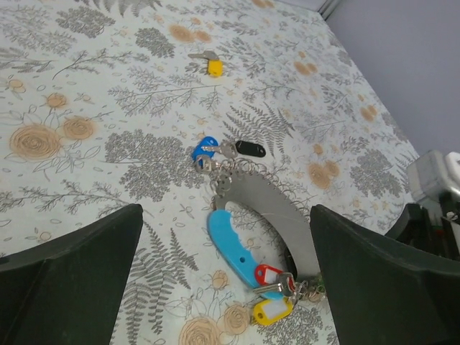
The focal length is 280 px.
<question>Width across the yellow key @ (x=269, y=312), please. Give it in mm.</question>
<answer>21 millimeters</answer>
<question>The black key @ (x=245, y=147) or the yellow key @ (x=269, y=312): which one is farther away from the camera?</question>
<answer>the black key</answer>
